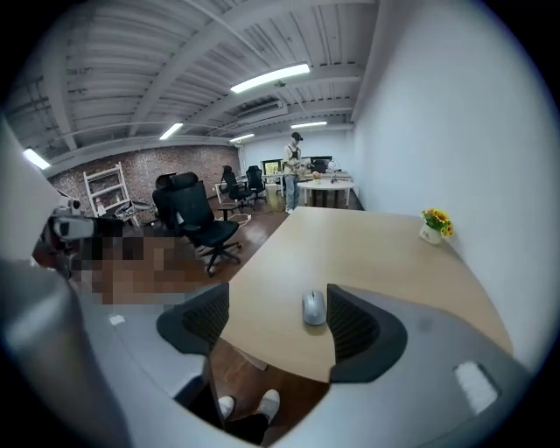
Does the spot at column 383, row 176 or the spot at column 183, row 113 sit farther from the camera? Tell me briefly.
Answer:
The spot at column 183, row 113.
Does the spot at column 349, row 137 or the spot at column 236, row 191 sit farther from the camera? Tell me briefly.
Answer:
The spot at column 349, row 137.
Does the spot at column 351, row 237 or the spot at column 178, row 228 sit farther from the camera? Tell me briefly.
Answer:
The spot at column 178, row 228.
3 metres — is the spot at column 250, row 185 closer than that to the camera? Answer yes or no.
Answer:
No.
